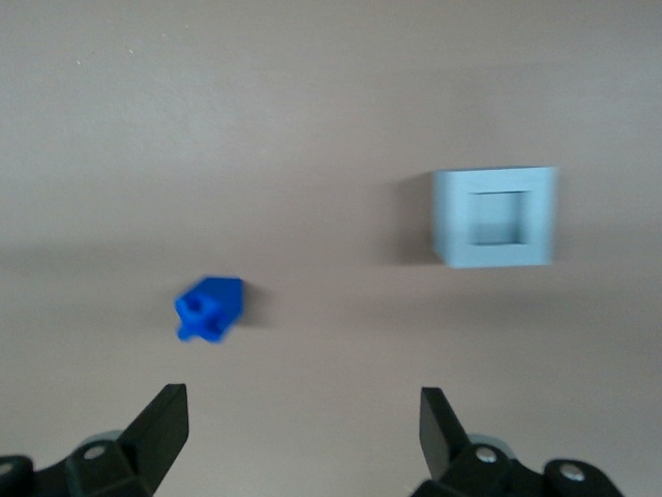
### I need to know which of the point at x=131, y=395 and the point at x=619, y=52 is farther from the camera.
point at x=131, y=395

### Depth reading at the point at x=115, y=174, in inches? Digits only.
17.8

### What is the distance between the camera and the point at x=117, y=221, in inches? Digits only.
18.3

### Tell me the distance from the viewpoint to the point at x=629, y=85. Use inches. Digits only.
15.9

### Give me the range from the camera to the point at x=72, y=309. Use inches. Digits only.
19.3

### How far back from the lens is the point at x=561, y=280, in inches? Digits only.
17.8

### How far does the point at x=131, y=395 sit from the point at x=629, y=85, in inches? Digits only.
26.7

